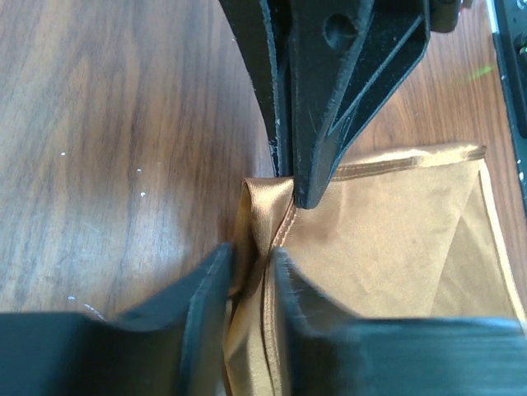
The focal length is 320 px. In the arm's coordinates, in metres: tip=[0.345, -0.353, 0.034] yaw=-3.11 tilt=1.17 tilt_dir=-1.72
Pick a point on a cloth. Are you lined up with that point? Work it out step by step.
Cloth: at (401, 239)
Spot straight below the gripper: (251, 253)
Gap right in the image: about 0.117 m
Gap up in the image: about 0.017 m
Image right, in the arm's axes = (cos(yaw), sin(yaw)) = (cos(-3.11), sin(-3.11)) = (-1.000, -0.032)
Image up, in the arm's axes = (-sin(yaw), cos(yaw)) = (0.032, -1.000)
Move = gap right * image right + gap up * image up = 0.117 * (-1.000, -0.032) + 0.017 * (0.032, -1.000) = (-0.116, -0.021) m
Goal = tip + move = (0.345, -0.353) + (-0.116, -0.021) = (0.229, -0.374) m
Distance to move = sqrt((-0.116)^2 + (-0.021)^2) = 0.118 m
Lined up (within 0.02 m)? 0.118 >= 0.02, so no
